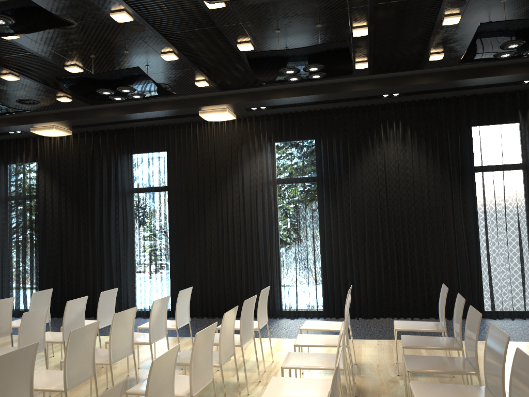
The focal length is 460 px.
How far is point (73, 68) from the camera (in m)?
5.78
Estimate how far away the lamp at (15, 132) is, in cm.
864.4
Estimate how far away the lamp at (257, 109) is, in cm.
761.4
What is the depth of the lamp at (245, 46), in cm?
531.0
